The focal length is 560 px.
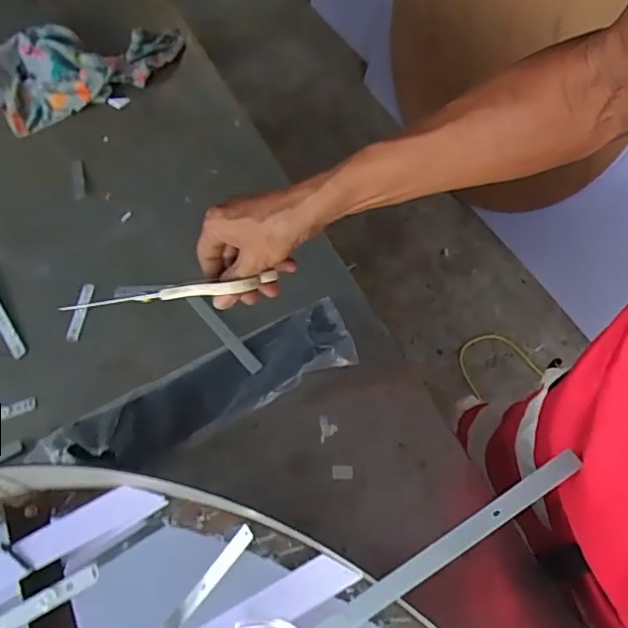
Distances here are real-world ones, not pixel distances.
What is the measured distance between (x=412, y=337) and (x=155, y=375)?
931 mm

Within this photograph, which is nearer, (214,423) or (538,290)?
(214,423)

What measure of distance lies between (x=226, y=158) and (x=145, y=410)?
380mm

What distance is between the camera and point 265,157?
788mm

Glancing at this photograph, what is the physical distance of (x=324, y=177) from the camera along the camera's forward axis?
0.435 meters

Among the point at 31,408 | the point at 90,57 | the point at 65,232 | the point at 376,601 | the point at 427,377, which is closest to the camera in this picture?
the point at 376,601

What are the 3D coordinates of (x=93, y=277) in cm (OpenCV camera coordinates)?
(-27.2, -4.5, 69.5)

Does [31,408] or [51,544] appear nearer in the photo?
[51,544]

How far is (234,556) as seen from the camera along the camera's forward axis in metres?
0.458

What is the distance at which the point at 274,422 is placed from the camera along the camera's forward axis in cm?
58.8

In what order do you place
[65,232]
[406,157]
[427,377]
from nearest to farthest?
[406,157], [65,232], [427,377]

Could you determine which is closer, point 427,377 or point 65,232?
point 65,232

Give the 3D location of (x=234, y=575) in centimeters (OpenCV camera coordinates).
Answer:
(-6.3, 20.8, 45.1)

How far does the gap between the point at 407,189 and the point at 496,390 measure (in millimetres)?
1032

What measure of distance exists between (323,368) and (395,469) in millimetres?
127

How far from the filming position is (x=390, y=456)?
1.860ft

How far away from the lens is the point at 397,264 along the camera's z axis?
1533 mm

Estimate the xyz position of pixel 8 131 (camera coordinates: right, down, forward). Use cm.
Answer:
(-44.0, -26.4, 80.9)

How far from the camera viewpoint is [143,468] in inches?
21.59

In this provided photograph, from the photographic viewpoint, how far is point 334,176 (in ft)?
1.408

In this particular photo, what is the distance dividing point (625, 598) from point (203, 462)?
38.0cm

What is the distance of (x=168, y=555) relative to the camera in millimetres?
505

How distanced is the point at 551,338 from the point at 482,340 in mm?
173
